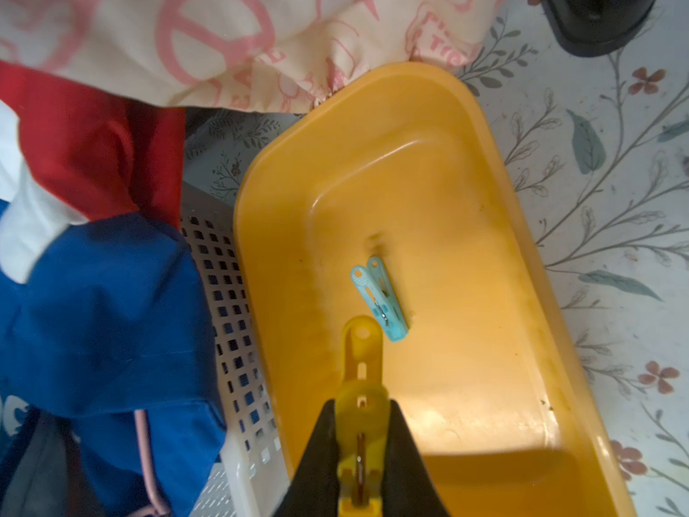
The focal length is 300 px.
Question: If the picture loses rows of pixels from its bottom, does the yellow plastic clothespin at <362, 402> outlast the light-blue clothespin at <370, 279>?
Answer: no

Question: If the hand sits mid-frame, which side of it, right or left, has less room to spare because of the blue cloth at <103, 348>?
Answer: left

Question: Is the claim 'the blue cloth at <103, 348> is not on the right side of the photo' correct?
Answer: yes

